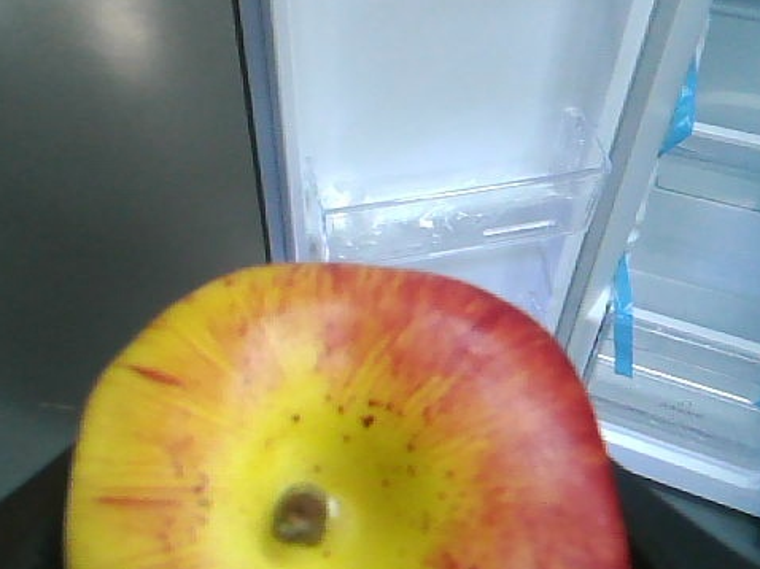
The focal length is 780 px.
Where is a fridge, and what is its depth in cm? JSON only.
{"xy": [592, 126], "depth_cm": 75.3}
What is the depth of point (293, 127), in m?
0.678
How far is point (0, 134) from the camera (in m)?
2.071
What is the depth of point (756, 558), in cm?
117.7
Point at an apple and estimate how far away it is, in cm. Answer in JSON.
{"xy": [345, 488], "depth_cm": 8.7}
